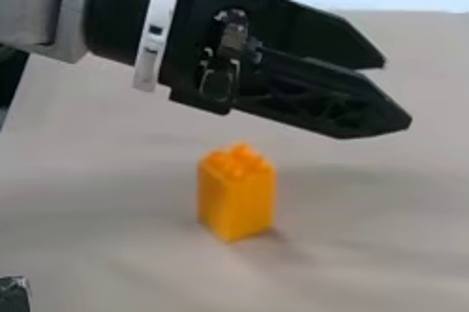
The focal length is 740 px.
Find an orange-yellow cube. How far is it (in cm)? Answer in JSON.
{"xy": [239, 188], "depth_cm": 35.9}
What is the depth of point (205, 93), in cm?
29.7
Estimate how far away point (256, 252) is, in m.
0.36
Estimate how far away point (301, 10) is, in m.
0.34
